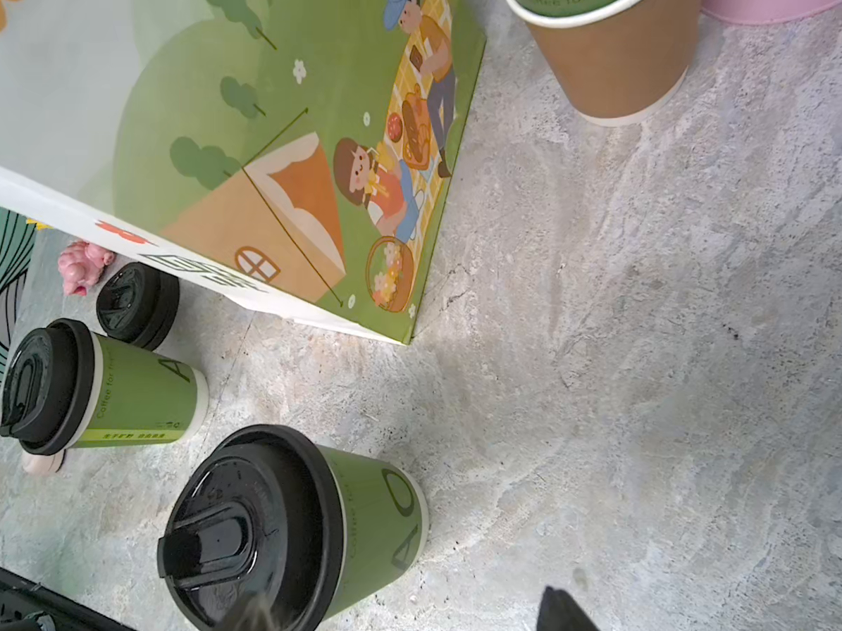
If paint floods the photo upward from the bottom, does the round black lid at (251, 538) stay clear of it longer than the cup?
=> No
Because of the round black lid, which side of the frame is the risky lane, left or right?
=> Left
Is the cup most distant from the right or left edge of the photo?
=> Right
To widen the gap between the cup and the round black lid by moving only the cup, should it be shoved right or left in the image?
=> Left
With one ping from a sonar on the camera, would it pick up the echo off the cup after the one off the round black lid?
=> Yes
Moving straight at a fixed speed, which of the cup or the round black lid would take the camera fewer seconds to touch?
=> The round black lid
